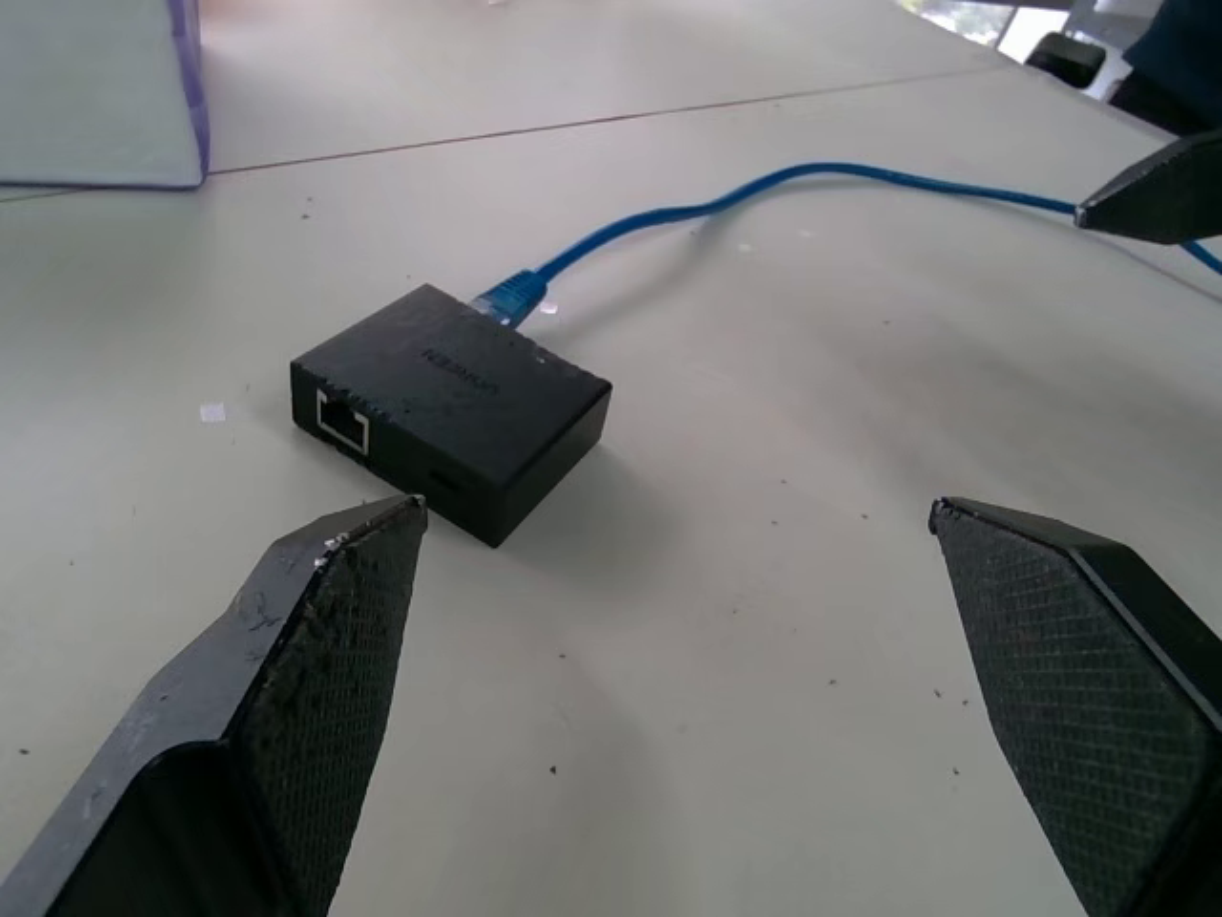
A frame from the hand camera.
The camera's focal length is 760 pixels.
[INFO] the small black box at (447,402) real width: 6 centimetres
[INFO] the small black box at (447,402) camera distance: 16 centimetres
